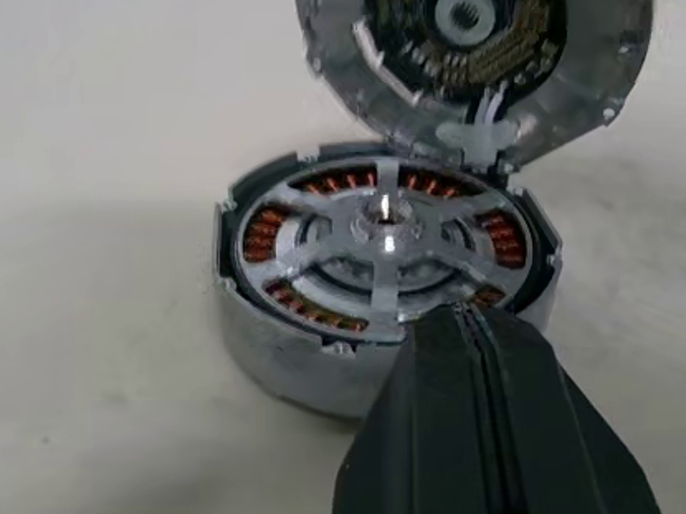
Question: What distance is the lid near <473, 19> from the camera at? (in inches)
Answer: 5.7 inches

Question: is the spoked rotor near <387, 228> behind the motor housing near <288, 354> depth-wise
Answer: yes

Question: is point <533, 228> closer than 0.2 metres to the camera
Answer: yes

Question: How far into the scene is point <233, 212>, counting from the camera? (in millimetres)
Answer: 166 millimetres

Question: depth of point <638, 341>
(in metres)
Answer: 0.161 metres

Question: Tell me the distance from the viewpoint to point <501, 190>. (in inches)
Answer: 6.6 inches

